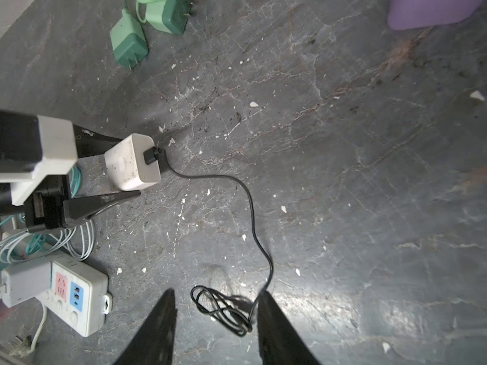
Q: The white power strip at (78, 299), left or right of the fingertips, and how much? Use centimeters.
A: left by 20.3 cm
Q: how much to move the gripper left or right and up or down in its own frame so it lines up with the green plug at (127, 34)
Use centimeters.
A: left by 11.2 cm, then up by 12.8 cm
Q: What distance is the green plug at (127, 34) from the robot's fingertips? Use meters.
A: around 0.304 m
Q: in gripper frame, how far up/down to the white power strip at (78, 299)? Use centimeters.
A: down by 19.4 cm
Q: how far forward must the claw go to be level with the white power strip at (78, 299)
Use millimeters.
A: around 137 mm
